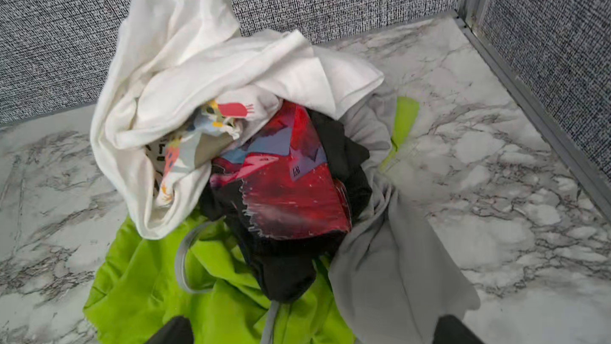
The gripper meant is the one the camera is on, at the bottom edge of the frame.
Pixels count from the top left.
> In gripper-forward terms, how far away is the black garment near x=279, y=259 from the tips? (in centimetres) Number only.
10.0
> I'm the arm. In my wrist camera, how far is the cloth near x=186, y=61 above or below where I'm pointing? (in centimetres)
up: 5.9
> The cloth near x=186, y=61 — how far ahead of the fingertips along the approach axis? (in centimetres) Number only.
17.3
> how much left or right till im lined up with the cloth near x=186, y=61
(in centimetres)
left: 9.7
> For alignment with the black garment near x=279, y=259, what lateral step should the arm take? (in centimetres)
left: 2.4
